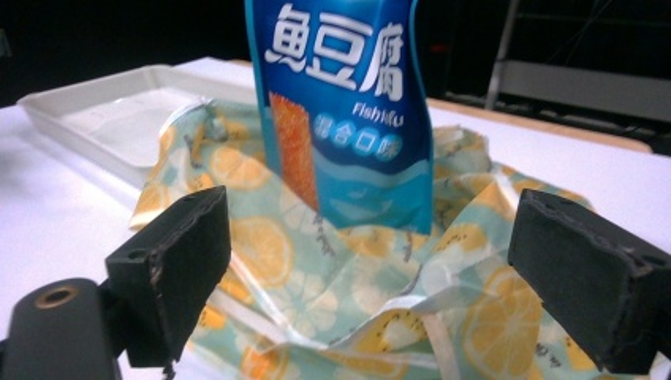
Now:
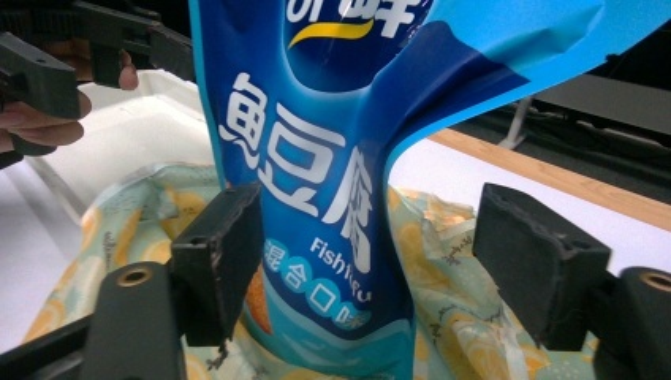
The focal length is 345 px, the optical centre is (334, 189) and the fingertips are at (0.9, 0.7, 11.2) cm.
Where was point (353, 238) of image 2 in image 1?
[387, 83]
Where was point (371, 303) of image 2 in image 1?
[402, 128]
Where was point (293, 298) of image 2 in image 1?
[341, 154]
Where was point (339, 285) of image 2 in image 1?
[378, 128]
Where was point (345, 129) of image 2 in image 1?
[372, 20]
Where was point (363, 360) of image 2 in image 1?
[394, 205]
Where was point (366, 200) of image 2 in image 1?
[396, 50]
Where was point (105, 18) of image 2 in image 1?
out of view
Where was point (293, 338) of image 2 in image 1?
[339, 197]
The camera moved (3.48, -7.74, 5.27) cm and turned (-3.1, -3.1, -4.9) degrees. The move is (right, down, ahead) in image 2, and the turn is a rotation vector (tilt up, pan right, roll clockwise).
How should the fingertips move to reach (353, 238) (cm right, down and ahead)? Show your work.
Match in image 1: (387, 83)
Lens distortion: small
With the camera's turn undone = (387, 83) rotated by (3.1, 3.1, 4.9) degrees = (417, 67)
Shift in y = 67 - 238 = -171 px
Pixels from centre = 67 - 189 = -122 px
Depth = (focal length * move down - pixels from centre * move ahead) / shift = (345 * (-7.74) - (-122) * 5.27) / (-171) = (-2670.3 - (-642.94)) / (-171) = -2027.36 / (-171) = 11.9 cm
Right of the camera = (x - centre x) * depth / focal length = (353 - 334) * 11.9 / 345 = 0.7 cm
Down from the camera = (y - centre y) * depth / focal length = (238 - 189) * 11.9 / 345 = 1.7 cm
From the fingertips = (right, down, depth) - fingertips = (0.7, 1.7, 11.9) - (0.9, 0.7, 11.2) = (-0.2, 1.0, 0.7) cm
If I closed now, would that point be between the fingertips? maybe
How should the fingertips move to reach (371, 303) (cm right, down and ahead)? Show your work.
Match in image 1: (402, 128)
Lens distortion: small
With the camera's turn undone = (402, 128) rotated by (3.1, 3.1, 4.9) degrees = (428, 115)
Shift in y = 115 - 303 = -188 px
Pixels from centre = 115 - 189 = -74 px
Depth = (focal length * move down - pixels from centre * move ahead) / shift = (345 * (-7.74) - (-74) * 5.27) / (-188) = (-2670.3 - (-389.98)) / (-188) = -2280.32 / (-188) = 12.1 cm
Right of the camera = (x - centre x) * depth / focal length = (371 - 334) * 12.1 / 345 = 1.3 cm
Down from the camera = (y - centre y) * depth / focal length = (303 - 189) * 12.1 / 345 = 4.0 cm
From the fingertips = (right, down, depth) - fingertips = (1.3, 4.0, 12.1) - (0.9, 0.7, 11.2) = (0.4, 3.3, 0.9) cm
If I closed now, would that point be between the fingertips? no
